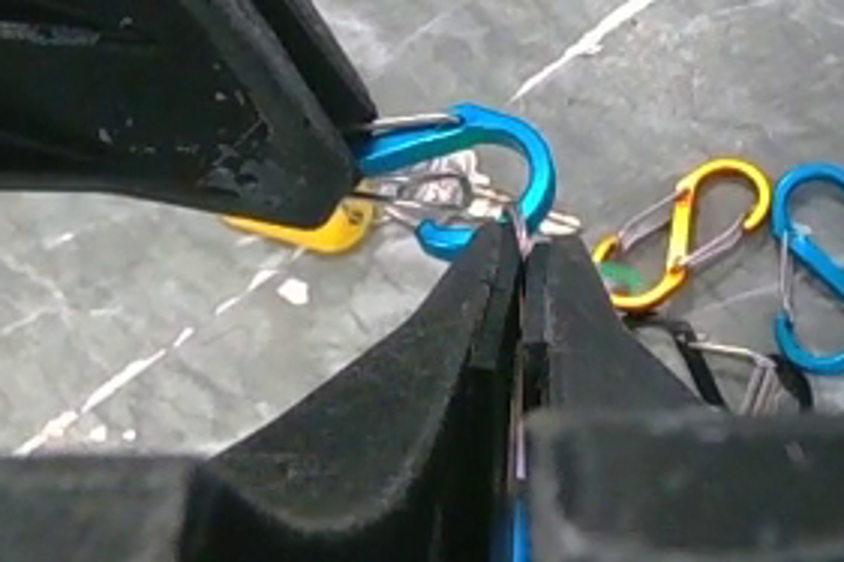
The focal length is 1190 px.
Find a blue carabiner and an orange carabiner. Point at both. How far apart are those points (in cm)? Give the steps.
Blue carabiner: at (800, 250), depth ≈ 28.2 cm
Orange carabiner: at (671, 214), depth ≈ 29.8 cm
Gap across the image ≈ 3.0 cm
Depth gap = 29.8 - 28.2 = 1.6 cm
Straight-line distance = √(gap across the image² + depth gap²) = √(3.0² + 1.6²) = 3.4 cm
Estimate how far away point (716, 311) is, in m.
0.28
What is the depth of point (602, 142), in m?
0.31
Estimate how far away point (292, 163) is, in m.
0.15
